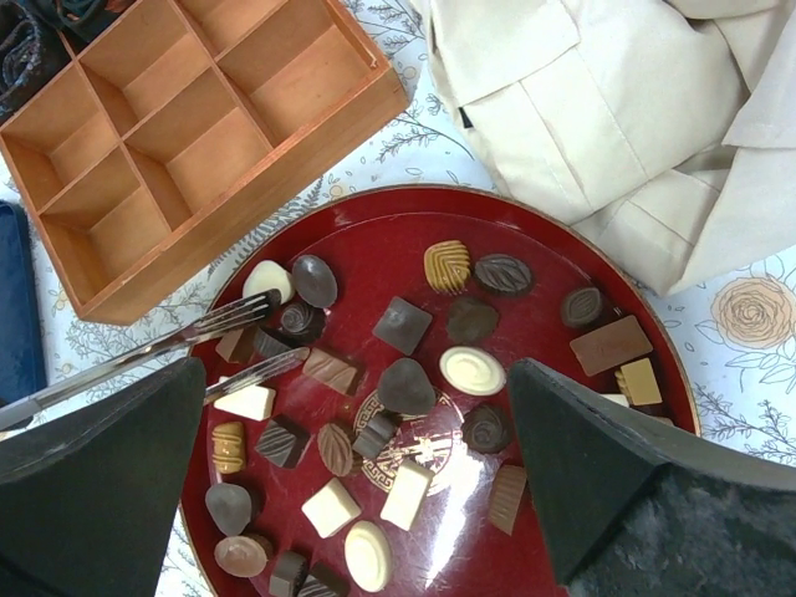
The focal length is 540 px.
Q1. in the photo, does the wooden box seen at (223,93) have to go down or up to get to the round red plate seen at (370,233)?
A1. down

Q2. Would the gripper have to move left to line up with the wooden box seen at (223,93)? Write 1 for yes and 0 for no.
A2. 1

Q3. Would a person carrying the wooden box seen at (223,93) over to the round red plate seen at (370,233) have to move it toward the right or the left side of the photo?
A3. right

